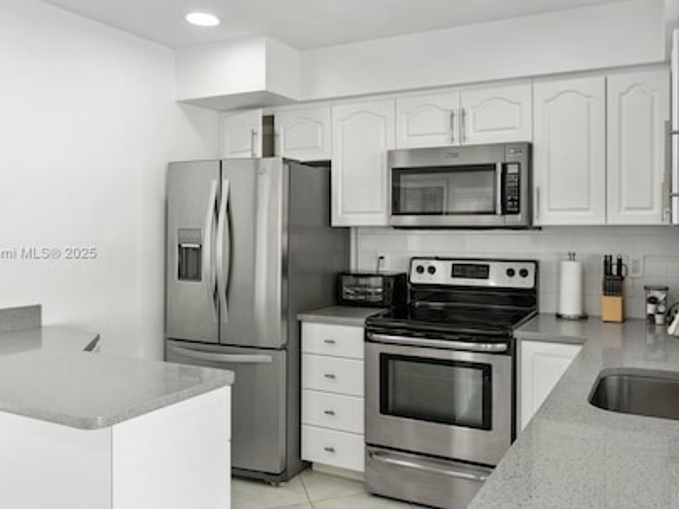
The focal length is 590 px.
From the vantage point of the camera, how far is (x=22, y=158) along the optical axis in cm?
281

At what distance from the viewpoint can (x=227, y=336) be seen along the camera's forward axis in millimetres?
3236

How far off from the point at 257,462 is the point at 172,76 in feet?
7.26

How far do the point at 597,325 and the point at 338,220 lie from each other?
1533 mm

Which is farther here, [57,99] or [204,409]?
[57,99]

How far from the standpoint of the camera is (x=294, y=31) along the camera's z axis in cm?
312

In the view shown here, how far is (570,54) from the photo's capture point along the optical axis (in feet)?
8.76

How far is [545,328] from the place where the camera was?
8.78 ft

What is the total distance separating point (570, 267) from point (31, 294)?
8.38 ft

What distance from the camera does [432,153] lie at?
3.00 meters

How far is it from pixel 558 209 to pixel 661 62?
2.64 feet

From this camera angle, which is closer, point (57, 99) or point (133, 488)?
point (133, 488)

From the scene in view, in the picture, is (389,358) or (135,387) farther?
(389,358)

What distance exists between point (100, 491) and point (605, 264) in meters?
2.42

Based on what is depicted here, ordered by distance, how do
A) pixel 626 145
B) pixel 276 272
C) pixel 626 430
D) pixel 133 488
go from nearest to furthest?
pixel 626 430
pixel 133 488
pixel 626 145
pixel 276 272

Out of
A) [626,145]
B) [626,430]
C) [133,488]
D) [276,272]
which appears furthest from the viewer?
[276,272]

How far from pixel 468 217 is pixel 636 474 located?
2.02m

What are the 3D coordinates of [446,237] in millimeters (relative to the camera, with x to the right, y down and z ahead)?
(632, -99, 3404)

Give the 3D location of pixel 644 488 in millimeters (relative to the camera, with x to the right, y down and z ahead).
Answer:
(511, 392, 930)

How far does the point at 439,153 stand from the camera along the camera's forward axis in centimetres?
298

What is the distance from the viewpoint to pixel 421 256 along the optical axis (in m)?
3.48

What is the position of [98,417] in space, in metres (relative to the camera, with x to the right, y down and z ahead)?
(-0.54, 0.37, 1.43)

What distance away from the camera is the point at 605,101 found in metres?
2.67
